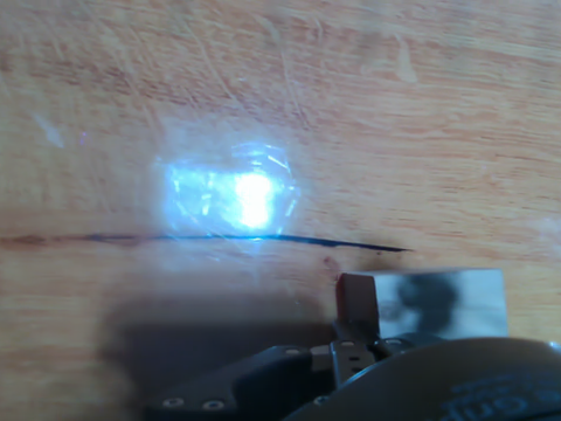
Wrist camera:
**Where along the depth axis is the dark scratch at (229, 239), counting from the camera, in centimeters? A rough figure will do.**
24 centimeters

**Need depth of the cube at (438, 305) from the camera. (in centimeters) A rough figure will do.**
18 centimeters

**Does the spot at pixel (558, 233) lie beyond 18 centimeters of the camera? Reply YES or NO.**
YES

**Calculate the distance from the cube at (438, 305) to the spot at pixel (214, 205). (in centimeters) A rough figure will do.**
11 centimeters

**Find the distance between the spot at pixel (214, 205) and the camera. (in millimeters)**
241 millimeters

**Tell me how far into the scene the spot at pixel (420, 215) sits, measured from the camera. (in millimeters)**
255 millimeters

